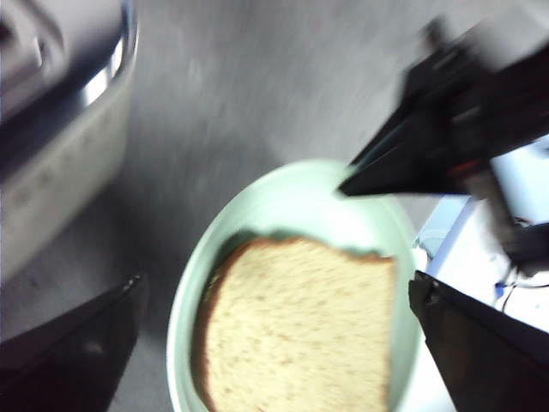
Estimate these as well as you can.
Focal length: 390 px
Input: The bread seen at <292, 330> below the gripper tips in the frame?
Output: Yes.
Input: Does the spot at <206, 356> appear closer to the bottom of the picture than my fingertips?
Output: Yes.
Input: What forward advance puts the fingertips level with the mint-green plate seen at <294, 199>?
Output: 118 mm.
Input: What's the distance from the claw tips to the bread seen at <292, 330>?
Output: 105 mm.
